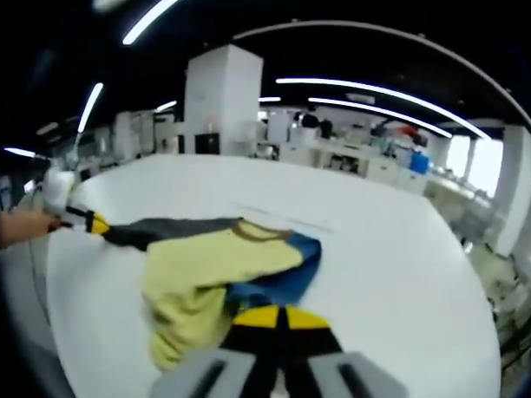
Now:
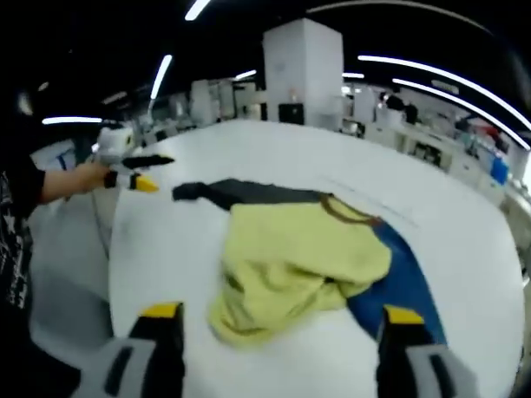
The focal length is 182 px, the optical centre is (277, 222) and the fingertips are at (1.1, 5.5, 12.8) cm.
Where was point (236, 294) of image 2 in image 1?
[165, 327]
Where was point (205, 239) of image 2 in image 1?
[128, 281]
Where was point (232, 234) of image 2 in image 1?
[150, 271]
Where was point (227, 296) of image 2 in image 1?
[160, 331]
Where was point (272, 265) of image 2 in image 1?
[188, 293]
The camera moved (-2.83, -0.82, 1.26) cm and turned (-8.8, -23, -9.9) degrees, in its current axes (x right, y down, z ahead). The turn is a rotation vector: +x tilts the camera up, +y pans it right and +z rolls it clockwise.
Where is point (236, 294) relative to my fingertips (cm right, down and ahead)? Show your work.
Same point in image 1: (165, 327)
Lens distortion: too large to triangulate
Depth by eye ~ 20.4 cm
Right of the camera ~ -5.0 cm
Down from the camera ~ 8.7 cm
Offset = (right, down, depth) - fingertips = (-5.0, 8.7, 20.4) - (1.1, 5.5, 12.8) = (-6.1, 3.2, 7.6) cm
Would closing now pinch that exact spot? no
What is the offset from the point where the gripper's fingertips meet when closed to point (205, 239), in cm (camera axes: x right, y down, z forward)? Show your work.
Same point in image 1: (128, 281)
Lens distortion: too large to triangulate
Depth by eye ~ 30.7 cm
Right of the camera ~ -13.0 cm
Down from the camera ~ 3.1 cm
Offset = (right, down, depth) - fingertips = (-13.0, 3.1, 30.7) - (1.1, 5.5, 12.8) = (-14.1, -2.4, 17.9) cm
Would closing now pinch that exact spot? no
